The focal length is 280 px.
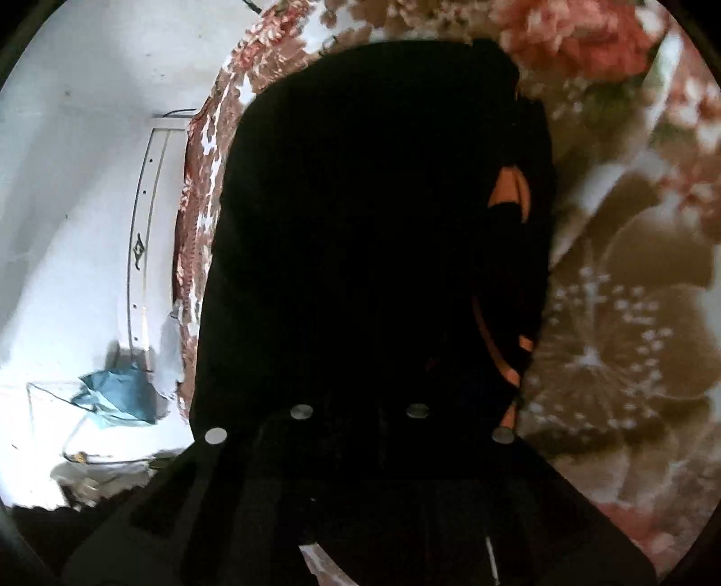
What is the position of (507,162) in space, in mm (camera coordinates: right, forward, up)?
(85, 130, 75)

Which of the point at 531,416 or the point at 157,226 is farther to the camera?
the point at 157,226

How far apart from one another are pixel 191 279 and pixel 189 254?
0.087m

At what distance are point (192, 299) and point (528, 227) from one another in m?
0.909

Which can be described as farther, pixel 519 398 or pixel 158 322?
pixel 158 322

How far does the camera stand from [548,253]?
13.0cm

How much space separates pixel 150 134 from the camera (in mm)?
810

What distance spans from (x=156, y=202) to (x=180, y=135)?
320 millimetres

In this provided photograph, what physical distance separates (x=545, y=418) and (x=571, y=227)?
0.113 meters

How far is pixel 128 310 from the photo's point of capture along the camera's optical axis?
2.900 ft

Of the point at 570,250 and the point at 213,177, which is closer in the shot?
the point at 570,250

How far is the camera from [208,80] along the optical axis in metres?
0.645

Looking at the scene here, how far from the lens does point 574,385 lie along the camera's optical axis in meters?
0.116

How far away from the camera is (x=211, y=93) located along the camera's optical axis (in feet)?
2.187

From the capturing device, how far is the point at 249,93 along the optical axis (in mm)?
469

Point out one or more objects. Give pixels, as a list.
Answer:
- black garment [370,216]
- blue cloth [117,397]

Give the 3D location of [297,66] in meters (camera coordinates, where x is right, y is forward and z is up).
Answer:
(-0.104, 0.339, 0.380)

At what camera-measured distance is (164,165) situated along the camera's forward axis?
87.8 centimetres
